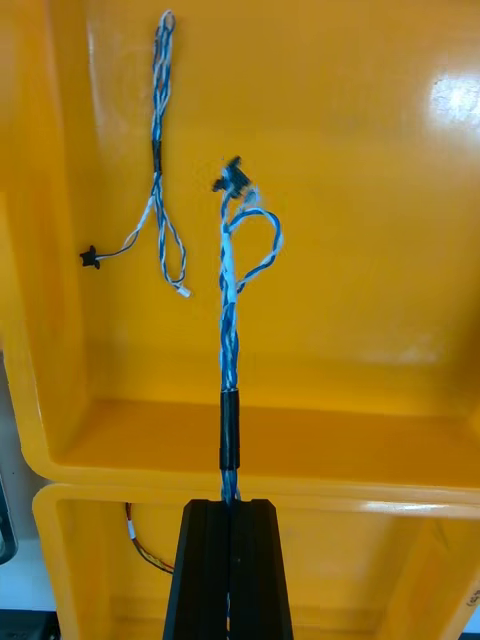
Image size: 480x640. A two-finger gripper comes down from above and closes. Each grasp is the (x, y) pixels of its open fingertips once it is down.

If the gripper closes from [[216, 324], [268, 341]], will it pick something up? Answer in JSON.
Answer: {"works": false, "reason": "off_balance"}

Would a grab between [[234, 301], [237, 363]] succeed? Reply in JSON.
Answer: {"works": true}

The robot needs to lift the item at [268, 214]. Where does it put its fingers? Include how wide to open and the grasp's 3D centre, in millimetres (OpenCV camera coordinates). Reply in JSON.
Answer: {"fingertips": [[240, 307], [244, 357]], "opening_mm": 37, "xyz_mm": [7, 9, 258]}

